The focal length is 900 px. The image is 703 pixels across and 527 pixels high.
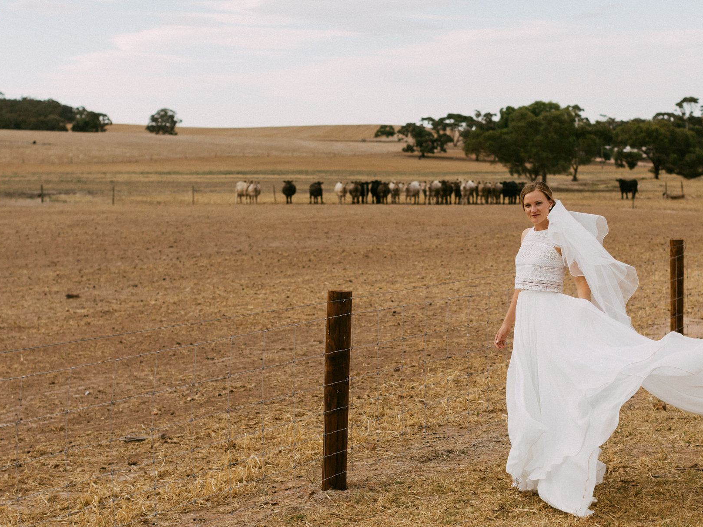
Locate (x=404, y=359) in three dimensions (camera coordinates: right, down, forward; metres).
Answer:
(0.56, 1.02, 9.48)

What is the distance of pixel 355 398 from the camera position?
8.03 metres

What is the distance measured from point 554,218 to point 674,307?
12.2ft

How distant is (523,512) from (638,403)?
9.32ft

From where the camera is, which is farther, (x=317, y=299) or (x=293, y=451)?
(x=317, y=299)

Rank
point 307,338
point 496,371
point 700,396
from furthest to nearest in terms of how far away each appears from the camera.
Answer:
point 307,338
point 496,371
point 700,396

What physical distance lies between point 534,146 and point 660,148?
14.5 metres

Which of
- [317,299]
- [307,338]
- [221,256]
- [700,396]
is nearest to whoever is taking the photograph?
[700,396]

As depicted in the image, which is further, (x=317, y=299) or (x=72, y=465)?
(x=317, y=299)

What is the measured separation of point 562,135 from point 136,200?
30272 millimetres

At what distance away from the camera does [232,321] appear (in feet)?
39.4

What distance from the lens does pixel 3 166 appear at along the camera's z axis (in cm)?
7868

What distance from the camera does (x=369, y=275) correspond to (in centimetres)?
1642

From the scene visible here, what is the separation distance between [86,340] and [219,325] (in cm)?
331

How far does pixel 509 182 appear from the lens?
44513 mm

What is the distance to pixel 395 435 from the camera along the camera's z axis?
6.91m

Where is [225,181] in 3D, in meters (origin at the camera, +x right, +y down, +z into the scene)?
(-8.79, -5.74, 63.94)

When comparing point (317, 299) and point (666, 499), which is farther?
point (317, 299)

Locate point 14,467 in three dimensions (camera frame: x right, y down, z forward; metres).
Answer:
(-2.42, 1.47, 6.61)

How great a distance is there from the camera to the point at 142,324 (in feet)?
39.0

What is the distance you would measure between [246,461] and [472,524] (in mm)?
2000

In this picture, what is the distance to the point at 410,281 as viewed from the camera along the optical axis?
49.9 ft

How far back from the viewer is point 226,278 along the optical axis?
16083 millimetres
